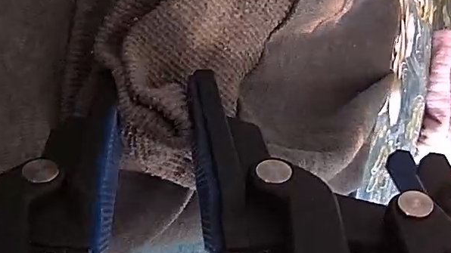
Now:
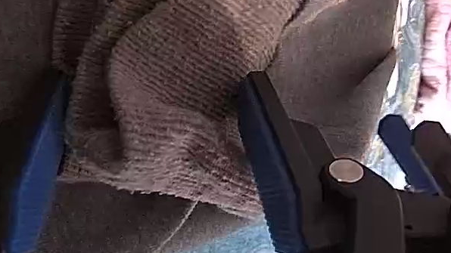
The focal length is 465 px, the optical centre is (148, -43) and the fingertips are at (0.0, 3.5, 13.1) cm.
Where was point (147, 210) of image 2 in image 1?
[151, 196]
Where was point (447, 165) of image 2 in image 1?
[448, 195]
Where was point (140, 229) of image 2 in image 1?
[144, 213]
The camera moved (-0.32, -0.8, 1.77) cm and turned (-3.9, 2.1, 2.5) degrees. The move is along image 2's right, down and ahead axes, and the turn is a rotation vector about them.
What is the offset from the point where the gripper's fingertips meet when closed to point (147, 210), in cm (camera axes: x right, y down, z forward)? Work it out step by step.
Same point in image 1: (151, 196)
Lens distortion: too large to triangulate
Depth ≈ 12.9 cm
Right of the camera ≈ -0.1 cm
Down from the camera ≈ 7.9 cm
From the fingertips = (right, down, depth) - fingertips = (-0.1, 7.9, 12.9) - (0.0, 3.5, 13.1) = (-0.1, 4.4, -0.2) cm
Between the fingers? no
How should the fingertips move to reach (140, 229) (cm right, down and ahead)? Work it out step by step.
Same point in image 1: (144, 213)
Lens distortion: significant, but it mostly cancels in the depth
With the camera's turn undone = (144, 213) rotated by (3.9, -2.1, -2.5) degrees = (137, 174)
Disparity in y = 174 - 229 = -55 px
Pixels from centre = 174 - (-43) = 217 px
Depth = (focal length · move down - pixels from centre · move ahead) / disparity = (465 · (-0.8) - 217 · 1.77) / (-55) = (-372 - 384.09) / (-55) = -756.09 / (-55) = 13.7 cm
Right of the camera ≈ -0.3 cm
Down from the camera ≈ 9.1 cm
From the fingertips = (right, down, depth) - fingertips = (-0.3, 9.1, 13.7) - (0.0, 3.5, 13.1) = (-0.3, 5.6, 0.6) cm
Between the fingers? no
